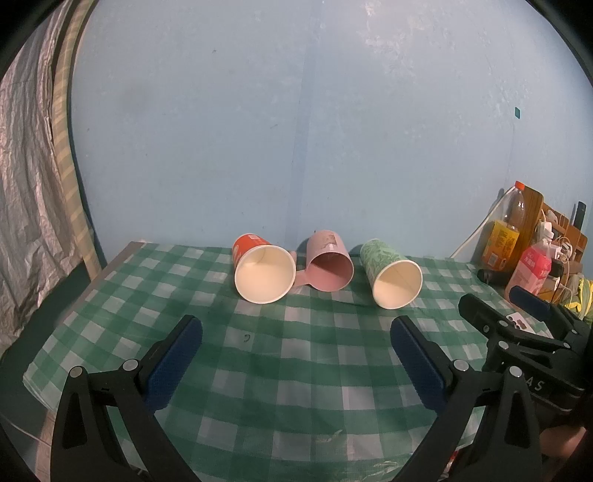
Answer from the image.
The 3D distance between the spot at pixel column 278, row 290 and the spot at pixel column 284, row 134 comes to 26 centimeters.
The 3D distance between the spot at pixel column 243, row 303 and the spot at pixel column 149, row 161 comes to 33 centimeters.
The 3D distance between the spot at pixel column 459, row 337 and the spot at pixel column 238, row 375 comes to 33 centimeters.
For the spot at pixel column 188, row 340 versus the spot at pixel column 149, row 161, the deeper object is the spot at pixel column 149, row 161.
